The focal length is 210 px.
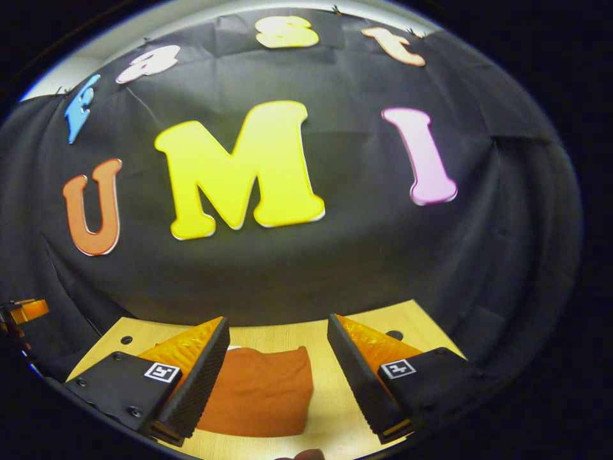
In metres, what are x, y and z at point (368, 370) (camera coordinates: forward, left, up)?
(0.067, -0.031, -0.069)

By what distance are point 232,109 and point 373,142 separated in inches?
12.72

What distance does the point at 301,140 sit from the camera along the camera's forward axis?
0.39 meters

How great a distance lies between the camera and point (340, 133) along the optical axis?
0.40 metres

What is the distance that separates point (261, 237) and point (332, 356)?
1.355ft

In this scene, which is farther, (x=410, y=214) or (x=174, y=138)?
(x=410, y=214)

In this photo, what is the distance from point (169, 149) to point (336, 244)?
44.7 cm

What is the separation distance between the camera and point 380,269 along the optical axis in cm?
48.3

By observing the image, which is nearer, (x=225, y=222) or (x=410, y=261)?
(x=225, y=222)

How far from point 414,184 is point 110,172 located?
759 millimetres

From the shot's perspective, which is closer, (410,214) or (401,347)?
(401,347)

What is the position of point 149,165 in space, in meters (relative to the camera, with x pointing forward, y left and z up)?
(0.349, 0.351, 0.174)

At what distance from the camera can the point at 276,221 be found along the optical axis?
0.42 metres

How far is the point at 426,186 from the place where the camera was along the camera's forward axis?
1.474 feet

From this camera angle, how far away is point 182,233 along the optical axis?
15.53 inches

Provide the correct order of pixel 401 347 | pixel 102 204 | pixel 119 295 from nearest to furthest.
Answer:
pixel 401 347 < pixel 102 204 < pixel 119 295

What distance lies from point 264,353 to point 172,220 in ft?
1.54

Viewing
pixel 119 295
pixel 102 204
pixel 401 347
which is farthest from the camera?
pixel 119 295

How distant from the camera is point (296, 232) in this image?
429mm

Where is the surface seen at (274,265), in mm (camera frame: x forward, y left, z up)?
(439, 69, -88)

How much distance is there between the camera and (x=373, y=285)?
1.639 feet

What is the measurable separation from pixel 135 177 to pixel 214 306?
0.42 meters

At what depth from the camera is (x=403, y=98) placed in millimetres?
405
